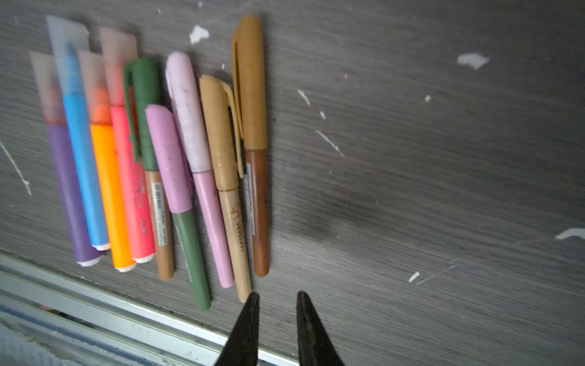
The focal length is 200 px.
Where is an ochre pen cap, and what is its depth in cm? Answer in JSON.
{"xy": [246, 44], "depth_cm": 9.7}
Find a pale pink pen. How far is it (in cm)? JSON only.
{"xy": [179, 74], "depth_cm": 10.6}
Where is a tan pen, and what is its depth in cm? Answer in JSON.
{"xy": [216, 90], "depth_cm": 10.5}
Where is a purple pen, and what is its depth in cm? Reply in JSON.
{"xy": [88, 256], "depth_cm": 15.0}
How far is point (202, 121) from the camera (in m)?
0.112
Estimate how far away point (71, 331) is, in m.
0.198
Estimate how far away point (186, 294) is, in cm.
16.3
